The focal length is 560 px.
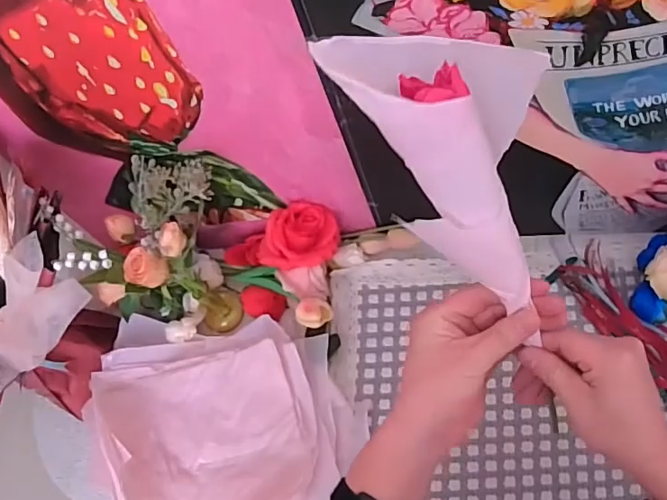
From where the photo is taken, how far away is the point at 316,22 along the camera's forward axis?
16.60 inches

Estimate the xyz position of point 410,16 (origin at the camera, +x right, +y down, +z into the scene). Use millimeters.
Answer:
(58, -186, 410)

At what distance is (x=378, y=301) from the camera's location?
68.9 centimetres

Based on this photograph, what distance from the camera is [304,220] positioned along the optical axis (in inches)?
26.05

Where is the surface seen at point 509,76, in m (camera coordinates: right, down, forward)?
(0.099, -0.102, 0.298)

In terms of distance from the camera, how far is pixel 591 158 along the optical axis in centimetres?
53.5

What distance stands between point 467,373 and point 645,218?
1.320 ft

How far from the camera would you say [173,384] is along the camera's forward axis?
66.4 centimetres

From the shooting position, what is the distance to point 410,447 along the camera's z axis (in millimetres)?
366

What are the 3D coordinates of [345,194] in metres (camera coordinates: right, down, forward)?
(0.014, -0.065, 0.644)

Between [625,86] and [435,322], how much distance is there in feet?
0.93

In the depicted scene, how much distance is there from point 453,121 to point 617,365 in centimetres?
19.9

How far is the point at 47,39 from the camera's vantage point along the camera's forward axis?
45.2 centimetres

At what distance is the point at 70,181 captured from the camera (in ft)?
2.23

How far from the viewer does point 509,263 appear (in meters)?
0.33
